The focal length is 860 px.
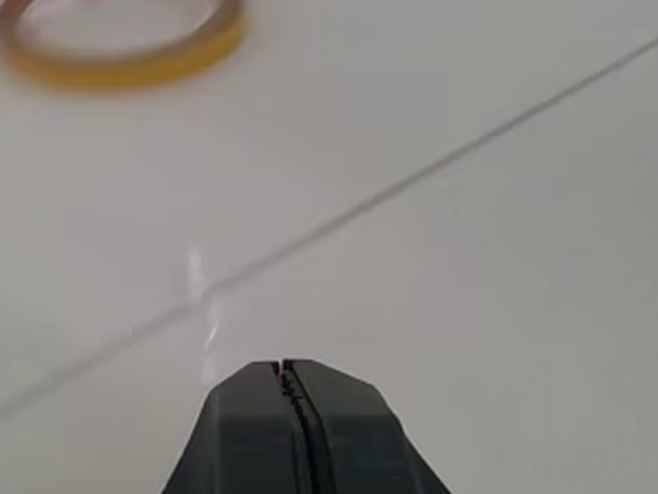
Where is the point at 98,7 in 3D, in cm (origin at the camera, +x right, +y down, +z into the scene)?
(-10.4, -10.8, 38.1)

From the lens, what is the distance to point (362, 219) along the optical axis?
265 mm

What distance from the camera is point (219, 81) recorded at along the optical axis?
1.083ft

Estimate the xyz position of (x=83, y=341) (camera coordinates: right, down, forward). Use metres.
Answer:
(-0.066, 0.025, 0.223)

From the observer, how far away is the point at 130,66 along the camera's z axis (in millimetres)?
329

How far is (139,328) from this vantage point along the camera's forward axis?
8.99 inches

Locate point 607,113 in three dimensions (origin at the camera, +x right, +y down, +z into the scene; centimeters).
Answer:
(9.3, -4.5, 30.9)

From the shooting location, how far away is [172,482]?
0.236ft

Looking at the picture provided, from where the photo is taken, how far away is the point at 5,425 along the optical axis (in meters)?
0.200

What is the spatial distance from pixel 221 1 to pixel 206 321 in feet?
0.598

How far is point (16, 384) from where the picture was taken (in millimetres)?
210

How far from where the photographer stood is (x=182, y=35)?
0.354 metres

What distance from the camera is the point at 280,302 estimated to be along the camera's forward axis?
0.237 meters

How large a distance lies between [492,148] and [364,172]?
44 millimetres
